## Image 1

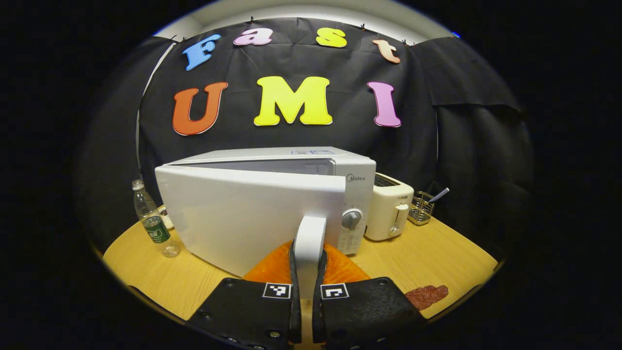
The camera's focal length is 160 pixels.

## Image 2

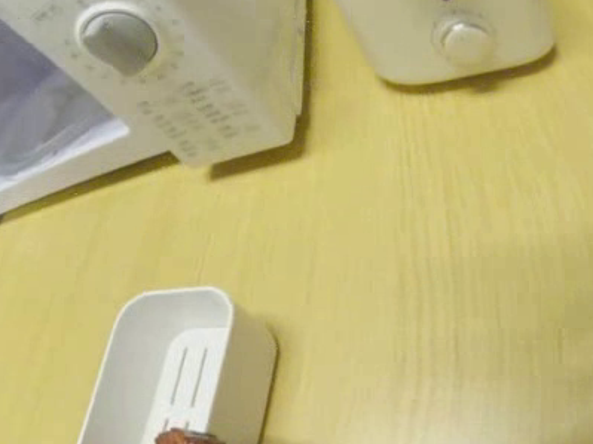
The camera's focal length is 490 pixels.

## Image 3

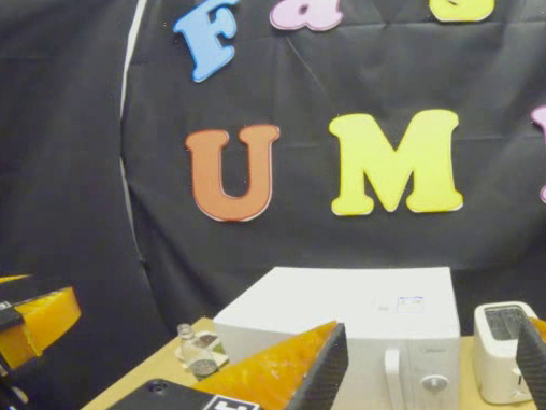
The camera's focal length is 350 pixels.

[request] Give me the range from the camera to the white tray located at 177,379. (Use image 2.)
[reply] 21.2 centimetres
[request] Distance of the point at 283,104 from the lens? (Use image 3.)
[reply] 92.2 centimetres
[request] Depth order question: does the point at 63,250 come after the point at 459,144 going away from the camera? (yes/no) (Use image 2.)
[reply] Yes
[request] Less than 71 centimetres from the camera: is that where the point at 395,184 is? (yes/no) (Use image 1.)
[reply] Yes
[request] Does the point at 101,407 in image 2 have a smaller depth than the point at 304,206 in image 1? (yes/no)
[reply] No
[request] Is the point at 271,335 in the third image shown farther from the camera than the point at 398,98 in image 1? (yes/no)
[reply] No
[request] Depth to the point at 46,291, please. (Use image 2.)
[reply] 33.2 centimetres
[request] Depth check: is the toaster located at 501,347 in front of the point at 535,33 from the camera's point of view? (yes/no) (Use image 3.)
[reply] Yes
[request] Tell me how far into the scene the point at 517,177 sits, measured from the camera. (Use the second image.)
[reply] 22.4 centimetres
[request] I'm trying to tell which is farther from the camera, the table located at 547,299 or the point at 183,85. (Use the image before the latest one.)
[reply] The point at 183,85
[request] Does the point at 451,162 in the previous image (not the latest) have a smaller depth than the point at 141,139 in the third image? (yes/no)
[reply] Yes
